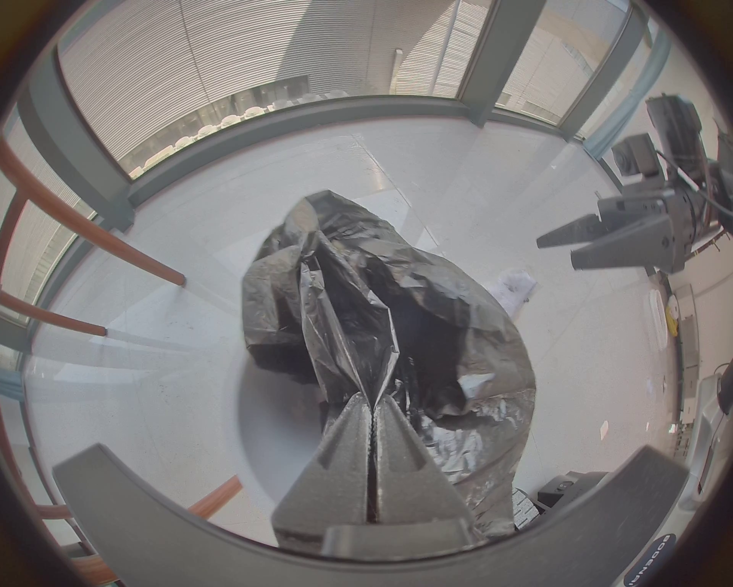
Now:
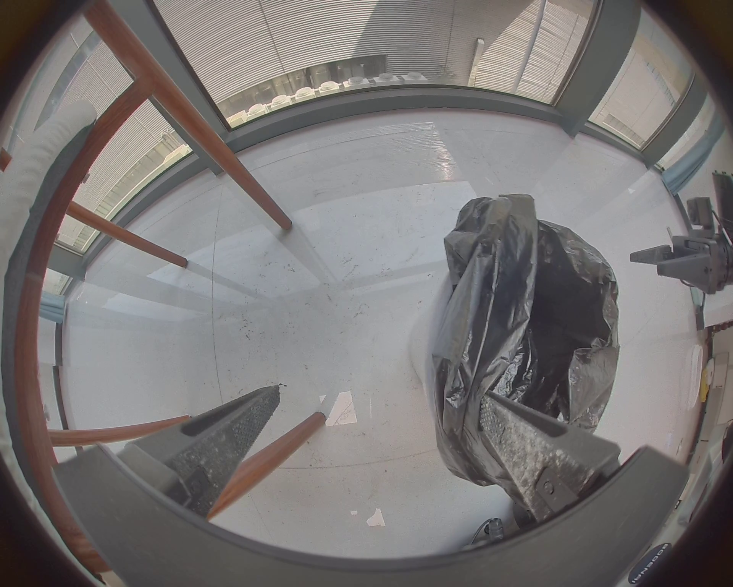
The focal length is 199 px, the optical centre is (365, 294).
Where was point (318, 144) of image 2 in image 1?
[209, 188]
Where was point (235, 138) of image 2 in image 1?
[136, 194]
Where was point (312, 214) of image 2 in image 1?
[203, 266]
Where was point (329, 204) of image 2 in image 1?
[217, 252]
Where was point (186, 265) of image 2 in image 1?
[106, 334]
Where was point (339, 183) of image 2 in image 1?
[226, 227]
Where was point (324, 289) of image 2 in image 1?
[221, 343]
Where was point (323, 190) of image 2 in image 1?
[212, 238]
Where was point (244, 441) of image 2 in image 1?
on the gripper
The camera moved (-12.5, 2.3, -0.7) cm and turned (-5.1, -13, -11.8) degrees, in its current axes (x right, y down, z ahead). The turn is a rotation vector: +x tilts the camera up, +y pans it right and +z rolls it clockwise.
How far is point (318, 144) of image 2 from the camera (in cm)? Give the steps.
Match in image 1: (209, 188)
Lens distortion: too large to triangulate
Depth ≈ 48.1 cm
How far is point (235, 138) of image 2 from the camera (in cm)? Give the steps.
Match in image 1: (136, 194)
Lens distortion: too large to triangulate
Depth ≈ 46.2 cm
